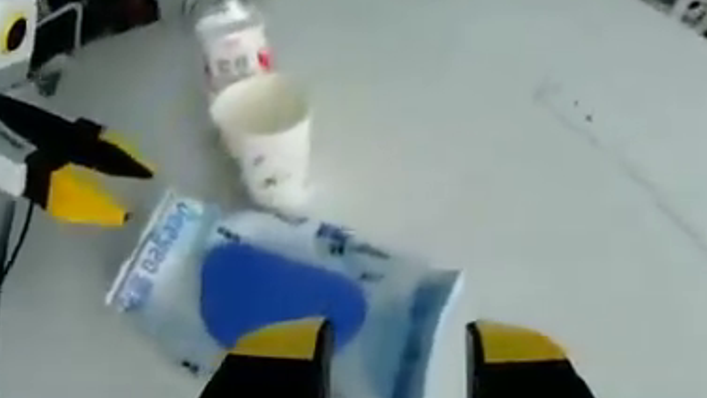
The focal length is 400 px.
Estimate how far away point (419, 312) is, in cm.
21.6
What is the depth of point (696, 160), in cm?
34.5
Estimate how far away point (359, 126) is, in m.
0.366
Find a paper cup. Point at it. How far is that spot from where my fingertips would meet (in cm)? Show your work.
Where the fingertips would meet: at (423, 309), depth ≈ 12.8 cm
Paper cup: at (261, 113), depth ≈ 28.8 cm
Ahead = object depth − fingertip depth = 28.8 − 12.8 = 16.0 cm
Right of the fingertips ≈ -10.9 cm
Down from the fingertips ≈ -8.1 cm
Total distance = √(ahead² + right² + down²) = √(16.0² + (-10.9)² + (-8.1)²) = 21.0 cm
